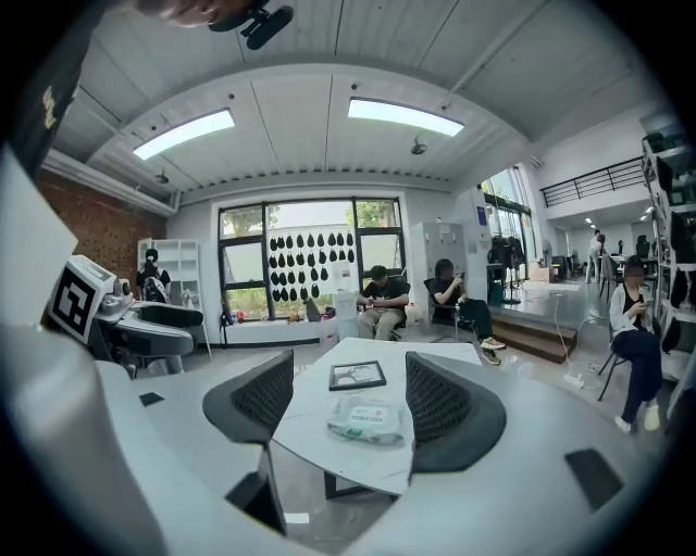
The picture puts pixel x=200, y=235 at a depth of 2.27 metres.
The picture puts the pack @ x=368, y=420 at a depth of 0.32 metres.
The picture puts pixel x=480, y=200 at a depth of 3.20 metres.
The picture puts pixel x=469, y=167 at a depth of 2.37 metres.
